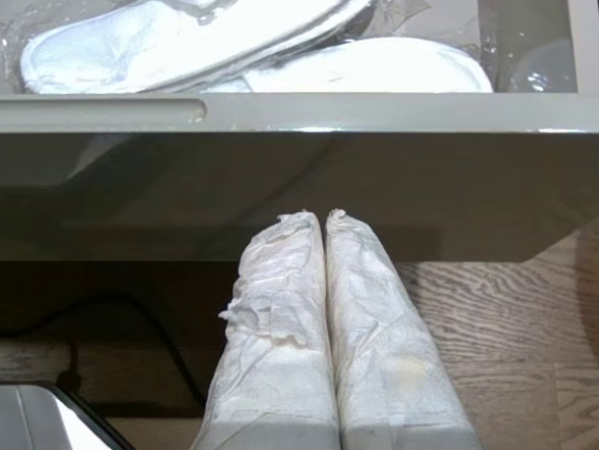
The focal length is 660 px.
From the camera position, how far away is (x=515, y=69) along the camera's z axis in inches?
16.79

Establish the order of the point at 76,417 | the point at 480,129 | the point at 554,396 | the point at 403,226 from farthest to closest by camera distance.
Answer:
the point at 554,396 → the point at 76,417 → the point at 403,226 → the point at 480,129

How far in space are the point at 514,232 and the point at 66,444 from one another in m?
0.413

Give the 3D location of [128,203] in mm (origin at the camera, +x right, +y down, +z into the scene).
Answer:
(-93, -11, 356)

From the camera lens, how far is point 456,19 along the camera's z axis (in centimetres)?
51.7

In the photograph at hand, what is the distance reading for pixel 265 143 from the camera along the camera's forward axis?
28.5 cm

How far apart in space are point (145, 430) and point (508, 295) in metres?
0.488

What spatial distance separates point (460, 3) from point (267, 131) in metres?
0.310

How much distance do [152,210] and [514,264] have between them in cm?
60.8

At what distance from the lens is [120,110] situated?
0.278 metres

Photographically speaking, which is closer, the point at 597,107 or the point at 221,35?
the point at 597,107

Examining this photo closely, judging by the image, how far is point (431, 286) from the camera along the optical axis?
84.7cm

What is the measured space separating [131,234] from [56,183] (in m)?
0.088

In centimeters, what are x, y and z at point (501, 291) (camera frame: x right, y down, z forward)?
(25.7, 8.6, 84.1)

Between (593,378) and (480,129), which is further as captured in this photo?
(593,378)

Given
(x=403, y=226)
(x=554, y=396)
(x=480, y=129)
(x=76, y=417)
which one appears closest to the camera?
(x=480, y=129)

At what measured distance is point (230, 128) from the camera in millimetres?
275

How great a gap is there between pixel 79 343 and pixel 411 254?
1.755 feet

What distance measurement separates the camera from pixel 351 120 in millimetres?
278

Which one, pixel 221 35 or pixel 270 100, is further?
pixel 221 35

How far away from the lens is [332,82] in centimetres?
46.5

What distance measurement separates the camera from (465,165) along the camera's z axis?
1.020 ft

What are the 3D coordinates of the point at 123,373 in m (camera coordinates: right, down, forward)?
(-0.223, 0.190, 0.814)
